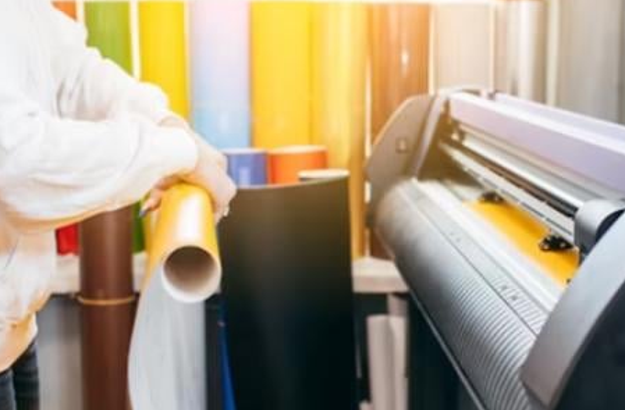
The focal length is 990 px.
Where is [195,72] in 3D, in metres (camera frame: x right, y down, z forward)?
(-0.28, -0.32, 2.42)

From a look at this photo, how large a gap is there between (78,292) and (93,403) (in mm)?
268

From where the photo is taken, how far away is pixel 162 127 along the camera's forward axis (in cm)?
127

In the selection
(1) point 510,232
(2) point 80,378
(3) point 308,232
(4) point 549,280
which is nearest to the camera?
(4) point 549,280

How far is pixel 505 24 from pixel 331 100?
473mm

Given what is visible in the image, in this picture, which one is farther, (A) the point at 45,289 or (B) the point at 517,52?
(B) the point at 517,52

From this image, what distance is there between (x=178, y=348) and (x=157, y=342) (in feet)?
1.10

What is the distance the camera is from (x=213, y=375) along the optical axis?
2523 mm

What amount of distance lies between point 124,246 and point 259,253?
371 mm

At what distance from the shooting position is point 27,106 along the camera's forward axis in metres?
1.13

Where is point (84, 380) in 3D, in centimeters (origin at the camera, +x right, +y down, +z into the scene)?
(-54, 42, 238)

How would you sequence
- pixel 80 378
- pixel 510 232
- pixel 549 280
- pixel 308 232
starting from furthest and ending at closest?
1. pixel 80 378
2. pixel 308 232
3. pixel 510 232
4. pixel 549 280

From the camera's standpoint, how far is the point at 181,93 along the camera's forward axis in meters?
2.44

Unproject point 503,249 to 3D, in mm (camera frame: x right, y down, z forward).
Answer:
(270, 63, 1389)

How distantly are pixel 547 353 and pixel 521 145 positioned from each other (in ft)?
2.38

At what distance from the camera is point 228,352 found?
6.87 feet

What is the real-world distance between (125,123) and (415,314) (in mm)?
1038

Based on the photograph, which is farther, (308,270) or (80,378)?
(80,378)

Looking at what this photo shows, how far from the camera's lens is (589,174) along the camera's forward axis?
4.06 ft

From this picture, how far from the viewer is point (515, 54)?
2.36 m

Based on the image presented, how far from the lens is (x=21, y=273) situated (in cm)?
129

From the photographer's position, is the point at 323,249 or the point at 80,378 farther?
the point at 80,378

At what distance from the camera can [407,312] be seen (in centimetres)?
235
